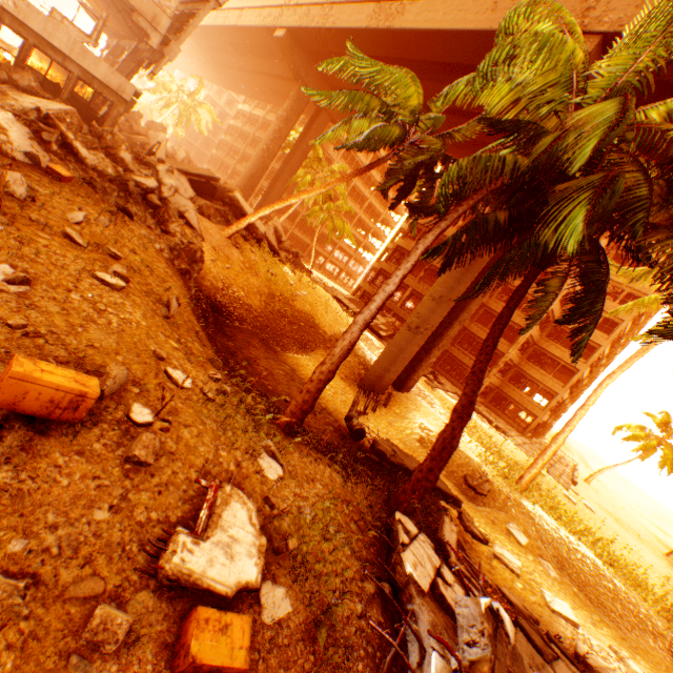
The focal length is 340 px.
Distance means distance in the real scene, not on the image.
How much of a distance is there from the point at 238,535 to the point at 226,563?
12.3 inches

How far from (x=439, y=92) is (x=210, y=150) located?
212 feet

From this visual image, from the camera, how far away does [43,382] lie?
3.09 metres

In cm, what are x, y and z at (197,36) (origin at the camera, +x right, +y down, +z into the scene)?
(-1762, -3797, 4256)

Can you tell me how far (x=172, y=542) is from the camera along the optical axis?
3.04 meters

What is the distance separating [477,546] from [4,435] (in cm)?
1269

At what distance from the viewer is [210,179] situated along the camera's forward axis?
17719 millimetres

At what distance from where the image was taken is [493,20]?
1552 cm

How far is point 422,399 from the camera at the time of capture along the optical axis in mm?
22109

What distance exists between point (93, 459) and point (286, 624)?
2.53 m

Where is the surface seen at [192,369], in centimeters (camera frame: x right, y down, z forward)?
(-255, 59, 598)

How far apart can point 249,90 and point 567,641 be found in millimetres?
62277

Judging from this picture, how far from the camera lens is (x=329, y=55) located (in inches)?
1120

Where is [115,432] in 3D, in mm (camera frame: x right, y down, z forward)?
(-2444, 1062, 3715)

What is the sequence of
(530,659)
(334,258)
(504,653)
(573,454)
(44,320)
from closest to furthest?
(504,653)
(44,320)
(530,659)
(334,258)
(573,454)

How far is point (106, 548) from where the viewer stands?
9.34 ft

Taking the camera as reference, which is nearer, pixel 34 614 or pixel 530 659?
pixel 34 614

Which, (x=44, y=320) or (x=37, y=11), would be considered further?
(x=37, y=11)

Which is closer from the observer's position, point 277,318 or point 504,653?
point 504,653

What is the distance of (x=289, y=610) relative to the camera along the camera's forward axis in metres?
3.47

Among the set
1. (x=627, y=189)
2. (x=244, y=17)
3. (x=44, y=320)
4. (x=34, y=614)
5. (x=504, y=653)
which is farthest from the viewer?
(x=244, y=17)

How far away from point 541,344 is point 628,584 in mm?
24850

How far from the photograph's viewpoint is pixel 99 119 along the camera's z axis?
15164 millimetres
